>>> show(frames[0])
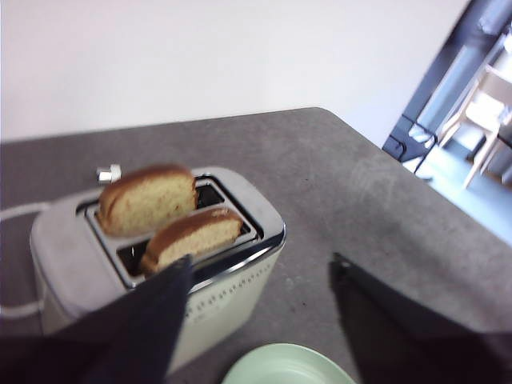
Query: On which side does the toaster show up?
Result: Left.
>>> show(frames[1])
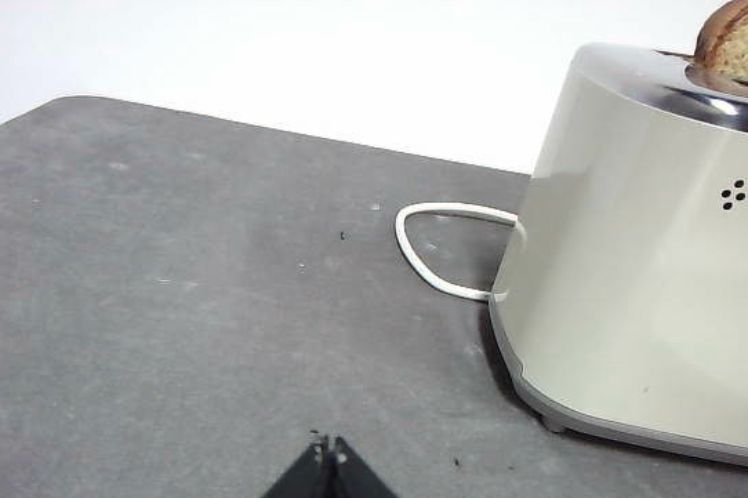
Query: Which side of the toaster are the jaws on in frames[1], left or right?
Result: Left.
